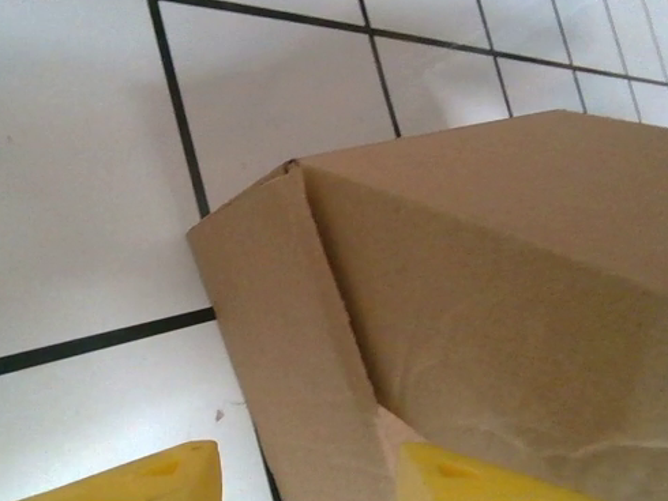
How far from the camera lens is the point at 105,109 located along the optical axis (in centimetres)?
14.6

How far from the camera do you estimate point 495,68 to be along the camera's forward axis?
0.300m

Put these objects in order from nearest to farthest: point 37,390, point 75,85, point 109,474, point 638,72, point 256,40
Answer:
point 109,474
point 37,390
point 75,85
point 256,40
point 638,72

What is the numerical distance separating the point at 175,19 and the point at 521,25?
9.38 inches

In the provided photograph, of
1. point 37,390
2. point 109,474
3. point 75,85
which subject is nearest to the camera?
point 109,474

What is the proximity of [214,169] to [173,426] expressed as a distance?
0.077 m

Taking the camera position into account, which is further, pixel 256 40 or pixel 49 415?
pixel 256 40

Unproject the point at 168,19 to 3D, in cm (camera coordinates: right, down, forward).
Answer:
(-5.2, -7.2, 16.7)

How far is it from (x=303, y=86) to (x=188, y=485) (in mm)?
157

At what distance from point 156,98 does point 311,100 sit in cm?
6.3

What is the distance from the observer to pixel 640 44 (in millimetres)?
480

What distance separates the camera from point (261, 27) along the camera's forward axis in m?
0.192

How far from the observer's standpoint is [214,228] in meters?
0.139

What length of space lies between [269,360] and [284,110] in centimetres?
9.3

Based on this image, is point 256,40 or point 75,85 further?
point 256,40

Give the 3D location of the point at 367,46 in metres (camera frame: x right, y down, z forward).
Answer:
(0.014, -0.085, 0.229)

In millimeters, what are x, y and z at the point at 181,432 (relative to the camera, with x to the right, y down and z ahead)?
(-40, 48, 139)

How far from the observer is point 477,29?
0.296 metres

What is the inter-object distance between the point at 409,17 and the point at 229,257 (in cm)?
17.3

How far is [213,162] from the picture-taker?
6.51 inches

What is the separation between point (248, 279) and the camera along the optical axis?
133mm

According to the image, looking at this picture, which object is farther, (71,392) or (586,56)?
(586,56)

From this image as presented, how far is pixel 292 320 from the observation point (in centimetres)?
12.4
